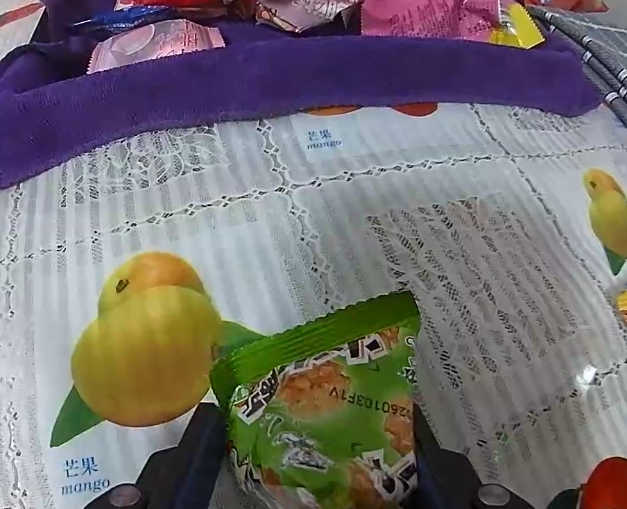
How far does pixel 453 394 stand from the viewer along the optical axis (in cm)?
13.5

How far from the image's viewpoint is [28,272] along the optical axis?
14.3 centimetres

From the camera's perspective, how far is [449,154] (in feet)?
0.663

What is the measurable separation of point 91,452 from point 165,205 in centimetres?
10.0

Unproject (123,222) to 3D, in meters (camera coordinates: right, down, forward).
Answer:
(-0.076, -0.015, 0.161)

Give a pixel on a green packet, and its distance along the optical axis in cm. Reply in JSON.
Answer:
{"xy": [328, 421], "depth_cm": 8.7}

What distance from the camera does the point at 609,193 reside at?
0.208 meters

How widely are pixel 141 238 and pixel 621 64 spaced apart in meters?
0.363

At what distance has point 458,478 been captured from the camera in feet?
0.254

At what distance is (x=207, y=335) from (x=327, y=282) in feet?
0.153

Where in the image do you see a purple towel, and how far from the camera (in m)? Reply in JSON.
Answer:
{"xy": [246, 94], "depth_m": 0.186}

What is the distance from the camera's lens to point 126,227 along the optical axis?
0.524 ft

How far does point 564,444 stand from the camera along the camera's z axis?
0.127 metres

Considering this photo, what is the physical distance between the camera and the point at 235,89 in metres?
0.183

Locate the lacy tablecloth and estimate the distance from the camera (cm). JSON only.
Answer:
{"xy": [454, 255], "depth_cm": 16.7}

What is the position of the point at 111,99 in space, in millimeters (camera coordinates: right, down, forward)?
(-88, -71, 166)

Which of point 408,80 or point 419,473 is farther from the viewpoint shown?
point 408,80

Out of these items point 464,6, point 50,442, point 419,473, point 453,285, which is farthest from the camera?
point 464,6

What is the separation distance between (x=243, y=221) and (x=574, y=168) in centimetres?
19.1

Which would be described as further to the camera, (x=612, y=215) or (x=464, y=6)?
(x=464, y=6)
